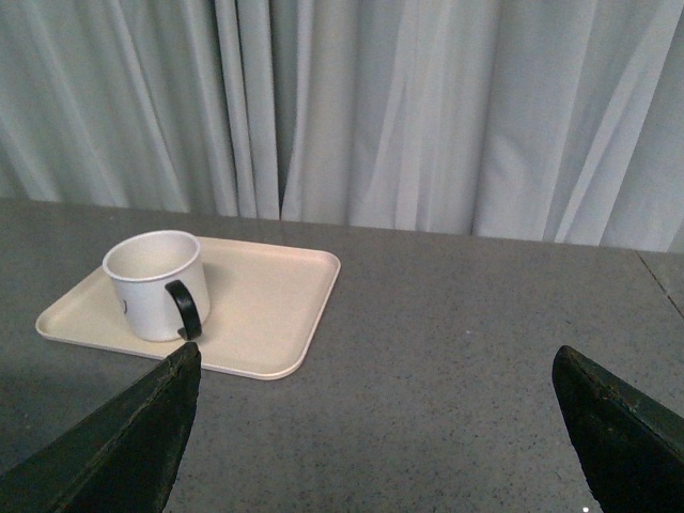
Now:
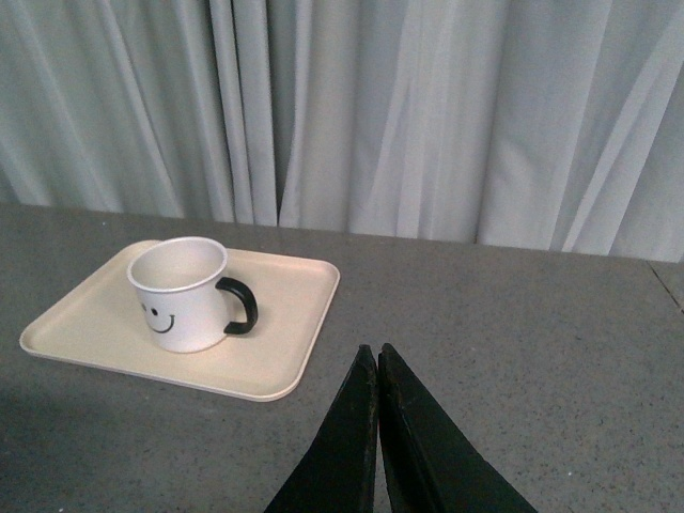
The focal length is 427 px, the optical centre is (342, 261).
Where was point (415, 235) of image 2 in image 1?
[413, 228]
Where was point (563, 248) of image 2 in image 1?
[556, 239]
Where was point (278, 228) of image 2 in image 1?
[280, 221]
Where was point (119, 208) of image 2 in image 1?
[126, 204]
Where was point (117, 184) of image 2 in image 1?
[123, 180]
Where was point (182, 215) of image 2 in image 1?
[187, 210]
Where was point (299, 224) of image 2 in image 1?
[301, 218]
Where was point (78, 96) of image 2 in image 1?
[87, 95]
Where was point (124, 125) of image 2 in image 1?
[131, 122]
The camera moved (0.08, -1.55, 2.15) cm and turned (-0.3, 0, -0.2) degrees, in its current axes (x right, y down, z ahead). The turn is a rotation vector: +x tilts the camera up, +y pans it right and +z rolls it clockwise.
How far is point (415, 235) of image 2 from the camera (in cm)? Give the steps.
In image 1: (413, 228)
Lens distortion: small
Corrected for the turn = (413, 228) rotated by (0.3, 0, 0.2) degrees = (413, 226)
Shift in y = 226 - 235 = -9 px, too small to triangulate
Estimated depth: about 62.1 cm
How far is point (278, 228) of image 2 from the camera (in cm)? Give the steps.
In image 1: (280, 221)
Lens distortion: small
Corrected for the turn = (280, 221) rotated by (0.3, 0, 0.2) degrees = (280, 219)
Shift in y = 219 - 228 = -9 px, too small to triangulate
Estimated depth: about 66.2 cm
